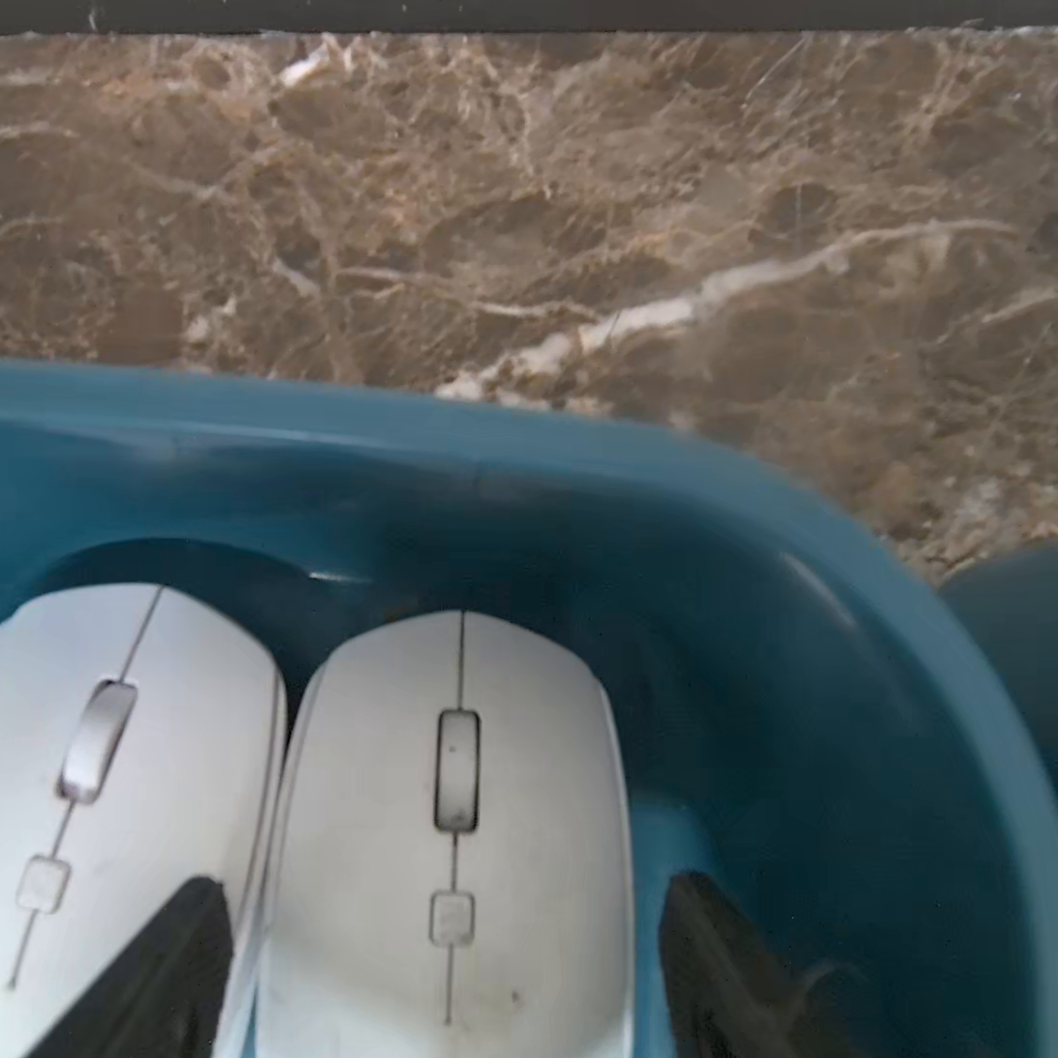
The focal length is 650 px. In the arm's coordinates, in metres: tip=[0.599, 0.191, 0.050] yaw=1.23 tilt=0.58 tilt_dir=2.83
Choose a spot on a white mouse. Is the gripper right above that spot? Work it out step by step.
White mouse: at (451, 912)
Where the gripper would land: (446, 911)
Offset right in the picture ≈ 0.001 m
Offset up in the picture ≈ 0.000 m
Picture right, in the arm's axes = (cos(yaw), sin(yaw)) = (cos(1.23), sin(1.23)) = (0.334, 0.942)
Picture up, in the arm's axes = (-sin(yaw), cos(yaw)) = (-0.942, 0.334)
Move = offset right × picture right + offset up × picture up = 0.001 × (0.334, 0.942) + 0.000 × (-0.942, 0.334) = (0.000, 0.001) m
New position = tip + move = (0.599, 0.191) + (0.000, 0.001) = (0.599, 0.192) m
Length of the move = √(0.000² + 0.001²) = 0.001 m
Lined up (within 0.02 m)? 0.001 < 0.02, so yes
